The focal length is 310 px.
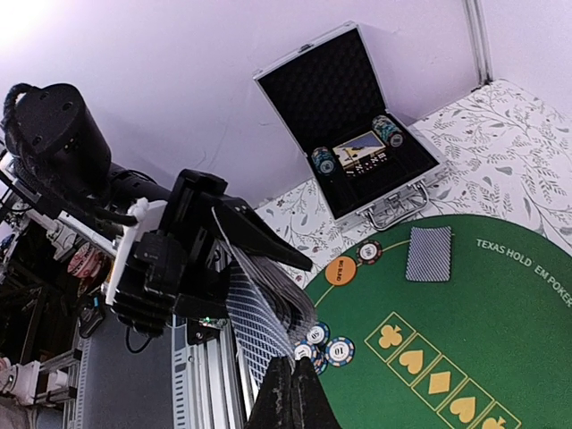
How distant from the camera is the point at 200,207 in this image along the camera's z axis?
18.3 cm

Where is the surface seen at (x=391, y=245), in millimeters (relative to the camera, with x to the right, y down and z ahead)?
(156, 48, 437)

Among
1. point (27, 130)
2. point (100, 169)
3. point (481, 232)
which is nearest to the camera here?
point (27, 130)

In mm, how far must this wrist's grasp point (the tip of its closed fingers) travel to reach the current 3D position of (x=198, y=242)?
117

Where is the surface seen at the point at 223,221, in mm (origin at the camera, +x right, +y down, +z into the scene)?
(-38, 5, 182)

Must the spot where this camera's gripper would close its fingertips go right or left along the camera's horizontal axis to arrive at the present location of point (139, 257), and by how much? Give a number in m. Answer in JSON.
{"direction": "left", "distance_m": 0.062}

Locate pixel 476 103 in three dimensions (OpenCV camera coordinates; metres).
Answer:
(0.394, -0.229, 0.522)

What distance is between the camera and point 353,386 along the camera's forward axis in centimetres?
33.5

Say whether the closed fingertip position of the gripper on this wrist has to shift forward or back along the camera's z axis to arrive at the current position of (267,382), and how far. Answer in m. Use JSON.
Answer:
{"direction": "back", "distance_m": 0.019}

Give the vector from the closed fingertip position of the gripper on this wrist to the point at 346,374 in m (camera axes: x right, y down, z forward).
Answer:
(0.075, 0.155, 0.258)

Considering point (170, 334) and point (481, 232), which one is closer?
point (481, 232)

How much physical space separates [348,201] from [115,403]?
627mm

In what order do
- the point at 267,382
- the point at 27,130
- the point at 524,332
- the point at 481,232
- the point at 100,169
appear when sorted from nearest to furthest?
the point at 267,382 → the point at 27,130 → the point at 100,169 → the point at 524,332 → the point at 481,232

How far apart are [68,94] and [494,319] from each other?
0.459 m

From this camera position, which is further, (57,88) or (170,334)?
(170,334)

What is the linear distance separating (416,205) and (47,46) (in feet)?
2.370

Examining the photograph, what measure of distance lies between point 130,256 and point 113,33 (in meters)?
0.510

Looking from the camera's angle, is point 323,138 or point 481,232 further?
point 323,138

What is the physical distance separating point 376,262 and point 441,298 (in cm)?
11.4

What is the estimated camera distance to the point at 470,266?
13.93 inches

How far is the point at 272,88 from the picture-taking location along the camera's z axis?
50.1 centimetres

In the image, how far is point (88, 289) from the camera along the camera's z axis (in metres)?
0.755

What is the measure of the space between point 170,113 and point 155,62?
106 mm

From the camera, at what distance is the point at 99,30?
40.2cm

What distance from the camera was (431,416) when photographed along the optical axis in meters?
0.266

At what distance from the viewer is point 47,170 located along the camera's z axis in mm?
133

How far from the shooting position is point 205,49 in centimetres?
47.4
